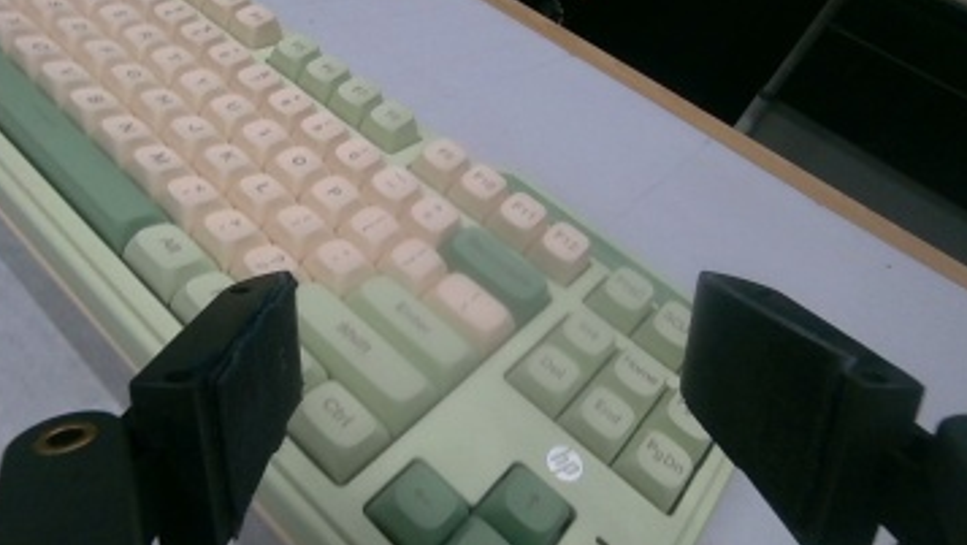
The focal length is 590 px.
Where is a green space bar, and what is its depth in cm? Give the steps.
Pixel: (77, 166)
Endpoints: (24, 156), (63, 118)
Apparent span = √((63 - 24)² + (156 - 118)²) = 54 px
Real span ≈ 1.7 cm
Depth = focal length × real span / apparent span = 590 × 1.7 / 54 = 18.6 cm
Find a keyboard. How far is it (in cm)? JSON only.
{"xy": [497, 475], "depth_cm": 15.1}
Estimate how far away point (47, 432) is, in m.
0.066
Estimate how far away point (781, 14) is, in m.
1.392
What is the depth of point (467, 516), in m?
0.141
